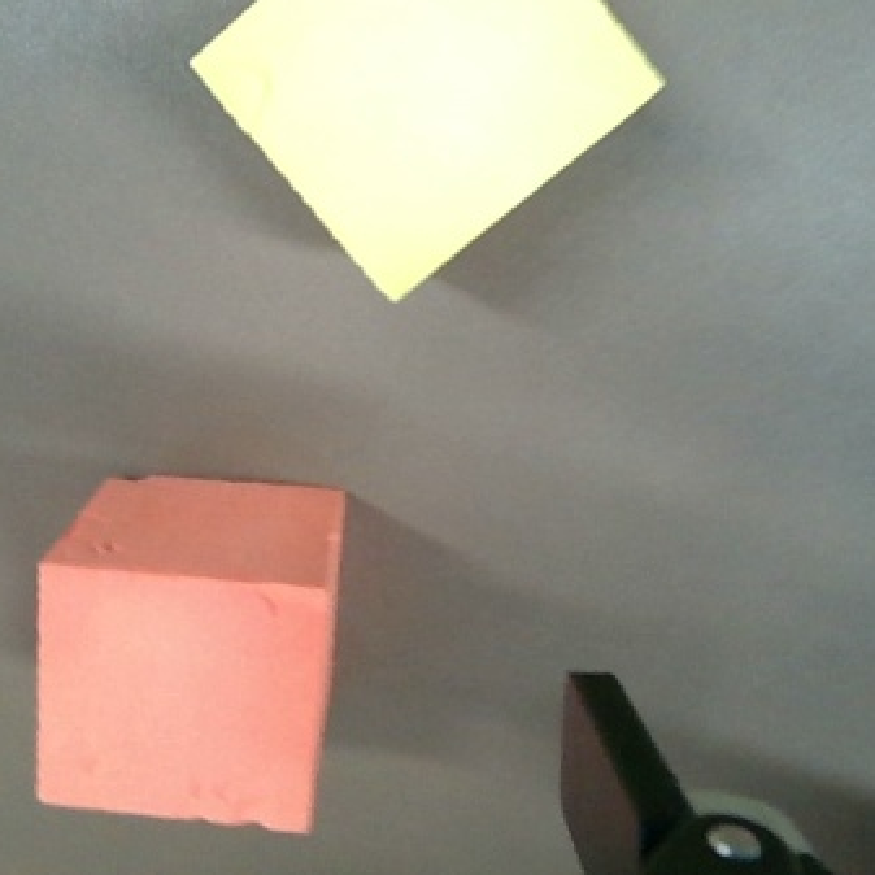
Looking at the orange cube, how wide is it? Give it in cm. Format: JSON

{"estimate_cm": 6.3}

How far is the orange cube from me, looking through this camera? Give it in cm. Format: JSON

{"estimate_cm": 21.2}

